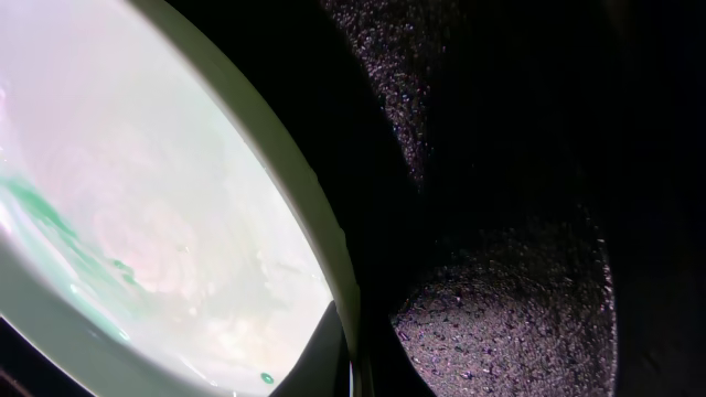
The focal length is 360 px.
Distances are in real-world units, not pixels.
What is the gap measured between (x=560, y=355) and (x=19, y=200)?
0.200 metres

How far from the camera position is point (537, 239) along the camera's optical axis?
0.244 feet

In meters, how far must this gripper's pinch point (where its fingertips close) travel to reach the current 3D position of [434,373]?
0.032

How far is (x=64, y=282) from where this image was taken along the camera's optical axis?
0.164 m

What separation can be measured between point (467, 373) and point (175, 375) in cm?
13.0

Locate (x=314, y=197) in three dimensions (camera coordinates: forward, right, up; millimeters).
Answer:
(91, -9, 0)

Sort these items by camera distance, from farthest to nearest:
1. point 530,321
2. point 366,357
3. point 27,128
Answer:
point 27,128
point 530,321
point 366,357

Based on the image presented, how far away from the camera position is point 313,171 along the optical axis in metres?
0.092

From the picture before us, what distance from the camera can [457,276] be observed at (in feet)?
0.283

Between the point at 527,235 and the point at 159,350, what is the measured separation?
16.2cm

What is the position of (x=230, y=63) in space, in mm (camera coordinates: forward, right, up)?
(88, -29, 33)

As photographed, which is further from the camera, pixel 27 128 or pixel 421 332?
pixel 27 128

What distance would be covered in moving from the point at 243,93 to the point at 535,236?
0.074 meters

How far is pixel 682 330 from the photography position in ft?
0.235

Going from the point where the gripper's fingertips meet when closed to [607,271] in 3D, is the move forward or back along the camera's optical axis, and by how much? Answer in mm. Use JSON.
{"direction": "back", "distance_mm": 23}

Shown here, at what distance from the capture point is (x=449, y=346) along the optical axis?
3.86 inches

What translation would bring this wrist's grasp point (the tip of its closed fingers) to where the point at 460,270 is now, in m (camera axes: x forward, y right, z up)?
(-0.009, 0.027, 0.017)

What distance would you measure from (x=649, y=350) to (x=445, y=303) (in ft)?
0.142

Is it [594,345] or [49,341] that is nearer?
[594,345]

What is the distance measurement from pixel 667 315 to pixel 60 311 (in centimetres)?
22.3

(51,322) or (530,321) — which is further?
(51,322)

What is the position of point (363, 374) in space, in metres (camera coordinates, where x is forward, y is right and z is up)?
(0.063, 0.002, -0.031)

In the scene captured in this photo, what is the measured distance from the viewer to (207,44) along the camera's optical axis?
87 mm

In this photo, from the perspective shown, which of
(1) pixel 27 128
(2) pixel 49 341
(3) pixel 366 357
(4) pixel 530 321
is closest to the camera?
(3) pixel 366 357

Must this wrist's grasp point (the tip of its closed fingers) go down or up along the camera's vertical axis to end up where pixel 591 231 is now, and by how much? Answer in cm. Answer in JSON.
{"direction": "up", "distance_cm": 2.8}

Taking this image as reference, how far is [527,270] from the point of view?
3.09 inches

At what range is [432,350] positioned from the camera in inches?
3.98
